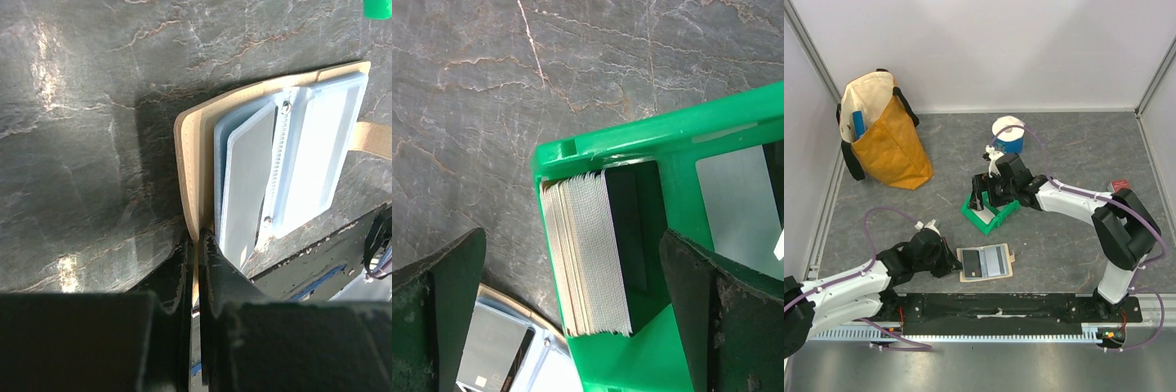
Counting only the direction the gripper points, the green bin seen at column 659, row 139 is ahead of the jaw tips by 0.5 in.
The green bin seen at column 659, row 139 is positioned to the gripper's right.
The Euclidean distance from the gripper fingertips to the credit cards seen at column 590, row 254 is 0.9 in.
